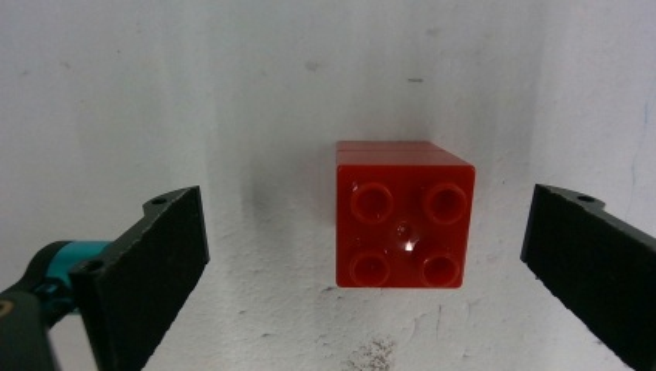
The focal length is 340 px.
What distance separates the glossy red plastic studded brick from the camera? Roughly is fine. Answer "unknown" if you can't see it.
I'd estimate 8 centimeters.
Is pixel (115, 47) more distant from the camera than 5 centimeters?
yep
What is the distance between the camera and pixel (177, 340)? Roughly is fine.
Somewhere near 14 centimeters.
